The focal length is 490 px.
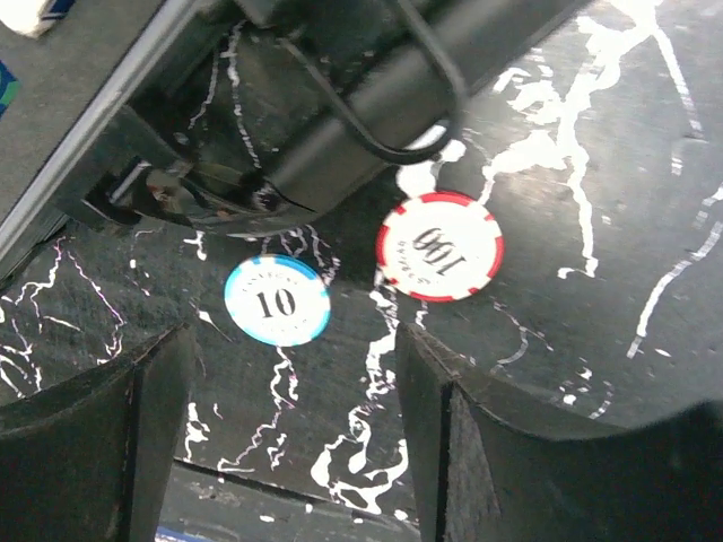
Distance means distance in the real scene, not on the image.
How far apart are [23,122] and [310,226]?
0.291 feet

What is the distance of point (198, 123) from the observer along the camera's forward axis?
15.1 cm

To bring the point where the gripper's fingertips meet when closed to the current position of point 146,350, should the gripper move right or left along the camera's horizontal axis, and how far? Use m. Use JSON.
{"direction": "left", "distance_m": 0.030}

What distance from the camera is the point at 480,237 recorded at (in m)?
0.16

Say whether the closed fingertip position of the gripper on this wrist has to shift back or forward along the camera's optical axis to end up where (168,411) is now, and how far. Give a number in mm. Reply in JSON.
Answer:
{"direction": "back", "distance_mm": 27}

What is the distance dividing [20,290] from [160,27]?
0.16m

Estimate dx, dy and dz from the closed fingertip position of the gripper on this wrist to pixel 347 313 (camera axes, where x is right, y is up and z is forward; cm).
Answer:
(1.6, 0.3, 3.7)

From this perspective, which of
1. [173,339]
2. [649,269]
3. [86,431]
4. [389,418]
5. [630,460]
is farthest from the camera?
[389,418]

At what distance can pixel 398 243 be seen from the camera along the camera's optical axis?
0.540 ft

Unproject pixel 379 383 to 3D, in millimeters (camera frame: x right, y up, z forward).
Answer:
(7, -46, 201)

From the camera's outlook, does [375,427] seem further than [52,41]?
Yes

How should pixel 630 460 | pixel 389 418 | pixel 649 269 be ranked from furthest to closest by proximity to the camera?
pixel 389 418 → pixel 649 269 → pixel 630 460

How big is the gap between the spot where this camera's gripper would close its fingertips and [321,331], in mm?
42

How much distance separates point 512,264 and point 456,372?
0.07 metres

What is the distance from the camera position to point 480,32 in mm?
114

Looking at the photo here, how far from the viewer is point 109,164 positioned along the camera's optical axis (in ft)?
0.35

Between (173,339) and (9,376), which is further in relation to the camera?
(9,376)

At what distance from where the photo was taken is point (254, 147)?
154mm

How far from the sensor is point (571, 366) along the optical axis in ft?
0.62

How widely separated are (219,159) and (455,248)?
8.3 cm

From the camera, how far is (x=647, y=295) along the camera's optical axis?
17.0 cm

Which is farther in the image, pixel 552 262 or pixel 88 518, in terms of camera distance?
pixel 552 262

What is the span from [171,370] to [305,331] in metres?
0.07

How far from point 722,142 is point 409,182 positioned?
8.5 cm

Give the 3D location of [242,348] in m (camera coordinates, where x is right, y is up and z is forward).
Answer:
(-0.049, -0.032, 0.198)

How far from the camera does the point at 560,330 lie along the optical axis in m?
0.18

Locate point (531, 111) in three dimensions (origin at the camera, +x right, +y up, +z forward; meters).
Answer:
(0.047, 0.045, 0.143)
